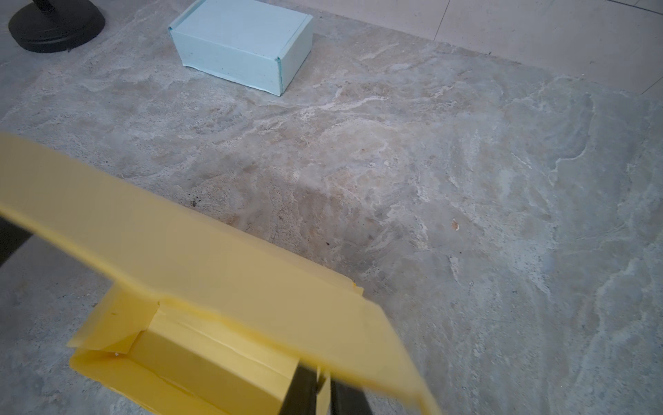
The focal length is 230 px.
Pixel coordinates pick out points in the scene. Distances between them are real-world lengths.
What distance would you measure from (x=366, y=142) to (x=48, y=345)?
334 millimetres

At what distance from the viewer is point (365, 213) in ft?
0.777

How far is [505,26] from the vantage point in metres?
0.353

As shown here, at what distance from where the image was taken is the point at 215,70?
311mm

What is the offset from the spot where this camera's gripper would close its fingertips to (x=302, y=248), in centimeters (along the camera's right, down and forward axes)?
(-1.5, -2.8, 12.5)

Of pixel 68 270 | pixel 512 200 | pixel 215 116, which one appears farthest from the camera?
pixel 215 116

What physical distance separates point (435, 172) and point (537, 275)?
0.426ft

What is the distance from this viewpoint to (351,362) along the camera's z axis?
75 millimetres

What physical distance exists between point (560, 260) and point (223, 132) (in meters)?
0.374

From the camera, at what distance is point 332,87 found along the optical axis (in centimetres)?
31.7

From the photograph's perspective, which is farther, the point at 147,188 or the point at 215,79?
the point at 215,79

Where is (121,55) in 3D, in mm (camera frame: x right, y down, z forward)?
(-280, -223, 331)

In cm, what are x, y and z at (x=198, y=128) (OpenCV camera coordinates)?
(-14.4, -10.6, 27.8)

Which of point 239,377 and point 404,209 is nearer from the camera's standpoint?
point 239,377

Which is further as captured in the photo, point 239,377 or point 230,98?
point 230,98

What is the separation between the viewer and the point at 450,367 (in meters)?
0.182

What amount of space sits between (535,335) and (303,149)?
10.68 inches

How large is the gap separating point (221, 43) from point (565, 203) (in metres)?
0.424

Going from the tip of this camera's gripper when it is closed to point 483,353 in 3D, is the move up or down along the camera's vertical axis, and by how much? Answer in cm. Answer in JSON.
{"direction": "down", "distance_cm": 4.7}

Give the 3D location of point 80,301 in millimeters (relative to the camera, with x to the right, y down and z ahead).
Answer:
(-199, 60, 194)

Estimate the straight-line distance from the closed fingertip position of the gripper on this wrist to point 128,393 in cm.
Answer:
15.2

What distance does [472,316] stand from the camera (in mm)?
198

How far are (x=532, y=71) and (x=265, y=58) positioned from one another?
388 millimetres

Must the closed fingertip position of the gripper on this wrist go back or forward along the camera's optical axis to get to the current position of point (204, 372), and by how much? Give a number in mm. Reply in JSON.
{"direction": "forward", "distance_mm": 87}

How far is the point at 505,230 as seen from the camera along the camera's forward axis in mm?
234

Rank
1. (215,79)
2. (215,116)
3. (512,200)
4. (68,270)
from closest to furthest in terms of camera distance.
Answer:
(68,270), (512,200), (215,116), (215,79)

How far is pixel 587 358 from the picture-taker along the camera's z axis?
188 millimetres
